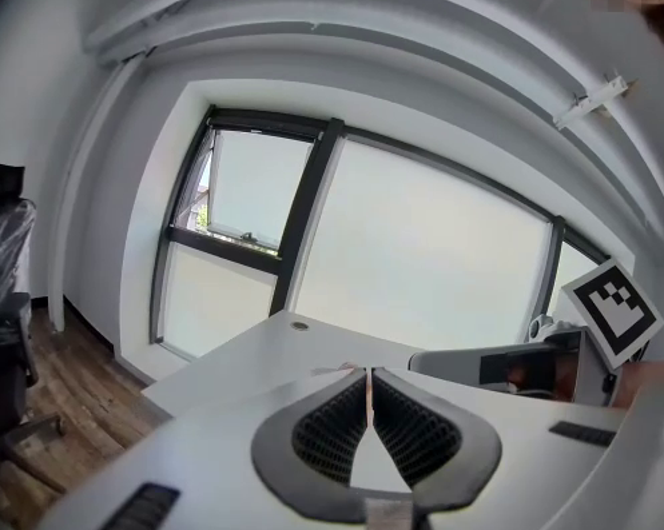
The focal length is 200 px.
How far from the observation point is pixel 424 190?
106.6 cm

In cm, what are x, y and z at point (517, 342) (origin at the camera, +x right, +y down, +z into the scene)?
(127.0, 55.2, 98.2)

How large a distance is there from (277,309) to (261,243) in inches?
21.91

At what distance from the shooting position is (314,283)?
1.151 metres

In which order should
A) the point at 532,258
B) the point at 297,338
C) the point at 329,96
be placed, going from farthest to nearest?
1. the point at 532,258
2. the point at 329,96
3. the point at 297,338

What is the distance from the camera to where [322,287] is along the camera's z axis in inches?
45.11

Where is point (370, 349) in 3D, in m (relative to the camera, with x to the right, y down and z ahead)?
(0.122, 0.280, 0.625)

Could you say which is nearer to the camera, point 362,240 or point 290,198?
point 362,240

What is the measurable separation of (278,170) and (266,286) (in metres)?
0.734

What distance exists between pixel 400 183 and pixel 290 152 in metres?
0.709

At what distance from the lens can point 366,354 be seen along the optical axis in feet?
1.898

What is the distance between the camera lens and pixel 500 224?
1.008m

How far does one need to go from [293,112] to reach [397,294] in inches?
49.96

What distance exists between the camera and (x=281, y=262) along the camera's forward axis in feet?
3.515

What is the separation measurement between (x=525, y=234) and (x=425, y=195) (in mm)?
794

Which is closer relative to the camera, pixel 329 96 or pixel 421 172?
pixel 329 96

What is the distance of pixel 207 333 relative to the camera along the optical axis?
122.8cm

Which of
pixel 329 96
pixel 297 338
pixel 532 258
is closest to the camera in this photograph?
pixel 297 338

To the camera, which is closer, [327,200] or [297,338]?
[297,338]

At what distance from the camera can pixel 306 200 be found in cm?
105.2

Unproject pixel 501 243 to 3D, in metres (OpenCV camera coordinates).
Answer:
(1.079, -0.146, 1.010)

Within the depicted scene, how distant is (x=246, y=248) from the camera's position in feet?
3.657

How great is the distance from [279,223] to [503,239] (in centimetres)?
148.2
